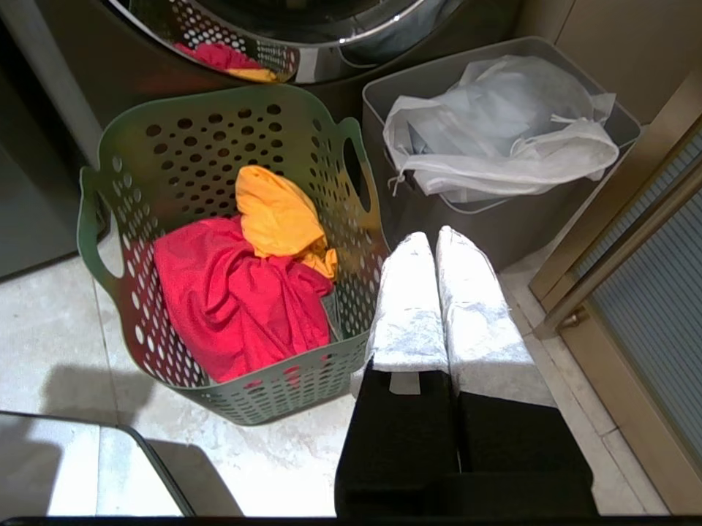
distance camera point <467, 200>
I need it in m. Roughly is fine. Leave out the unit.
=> 0.59
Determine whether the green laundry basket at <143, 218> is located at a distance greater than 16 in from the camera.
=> yes
